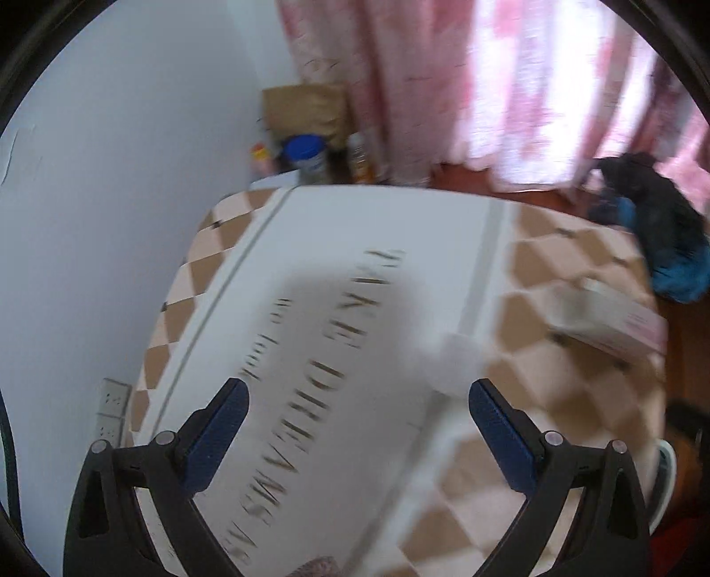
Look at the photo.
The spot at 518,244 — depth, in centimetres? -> 21.3 cm
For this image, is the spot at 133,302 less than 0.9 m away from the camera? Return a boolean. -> True
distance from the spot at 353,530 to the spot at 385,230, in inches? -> 9.7 in
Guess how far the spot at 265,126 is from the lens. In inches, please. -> 30.7 in
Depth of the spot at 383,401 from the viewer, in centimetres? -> 18.0 cm
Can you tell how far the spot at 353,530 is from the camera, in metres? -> 0.142 m
